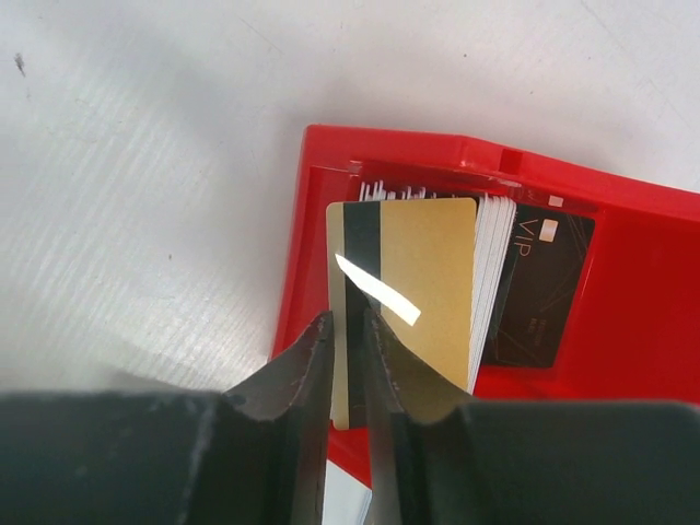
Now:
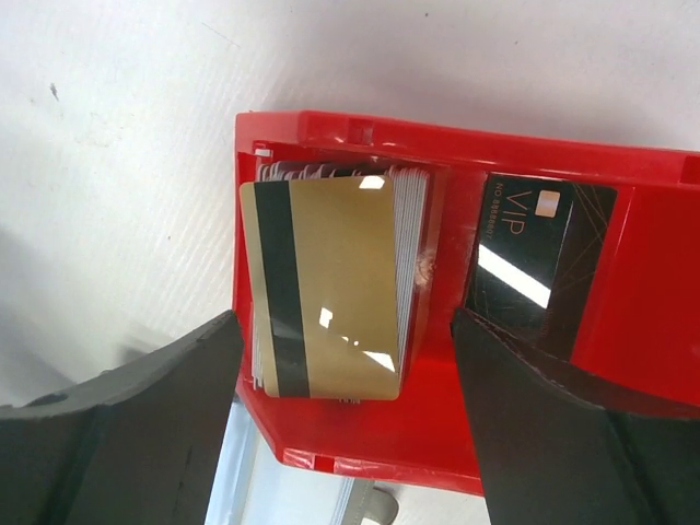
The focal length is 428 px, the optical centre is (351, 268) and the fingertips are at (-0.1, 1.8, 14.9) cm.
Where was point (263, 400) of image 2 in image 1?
[334, 433]
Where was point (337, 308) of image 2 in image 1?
[417, 327]
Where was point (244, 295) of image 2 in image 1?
[297, 320]
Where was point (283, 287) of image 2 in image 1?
[366, 308]
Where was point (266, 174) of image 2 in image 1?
[368, 193]
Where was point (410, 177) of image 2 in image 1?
[503, 205]
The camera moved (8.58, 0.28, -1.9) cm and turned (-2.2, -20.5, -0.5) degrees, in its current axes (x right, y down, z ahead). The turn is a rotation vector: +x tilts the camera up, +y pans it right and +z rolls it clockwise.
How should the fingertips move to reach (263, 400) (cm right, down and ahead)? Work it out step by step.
Same point in image 1: (334, 433)
Lens distortion: small
Without the rotation = (334, 433) rotated by (2.2, 20.5, 0.5) degrees = (490, 423)
Shift in x = 490 − 263 = 227 px
Pixels from centre = 490 − 351 = 139 px
Depth = (focal length × move right − pixels from centre × move ahead) / shift = (428 × 8.58 − 139 × (-1.9)) / 227 = (3672.24 − (-264.1)) / 227 = 3936.34 / 227 = 17.3 cm
Right of the camera = (x − centre x) × depth / focal length = (263 − 351) × 17.3 / 428 = -3.6 cm
Down from the camera = (y − centre y) × depth / focal length = (400 − 268) × 17.3 / 428 = 5.3 cm
From the fingertips = (right, down, depth) − fingertips = (-3.6, 5.3, 17.3) − (-0.1, 1.8, 14.9) = (-3.5, 3.5, 2.4) cm
Between the fingers? no
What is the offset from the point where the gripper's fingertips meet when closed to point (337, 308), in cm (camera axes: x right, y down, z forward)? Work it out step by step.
Same point in image 1: (417, 327)
Lens distortion: small
Without the rotation = (417, 327) rotated by (2.2, 20.5, 0.5) degrees = (589, 318)
Shift in x = 589 − 337 = 252 px
Pixels from centre = 589 − 351 = 238 px
Depth = (focal length × move right − pixels from centre × move ahead) / shift = (428 × 8.58 − 238 × (-1.9)) / 252 = (3672.24 − (-452.2)) / 252 = 4124.44 / 252 = 16.4 cm
Right of the camera = (x − centre x) × depth / focal length = (337 − 351) × 16.4 / 428 = -0.5 cm
Down from the camera = (y − centre y) × depth / focal length = (308 − 268) × 16.4 / 428 = 1.5 cm
From the fingertips = (right, down, depth) − fingertips = (-0.5, 1.5, 16.4) − (-0.1, 1.8, 14.9) = (-0.4, -0.3, 1.5) cm
Between the fingers? maybe
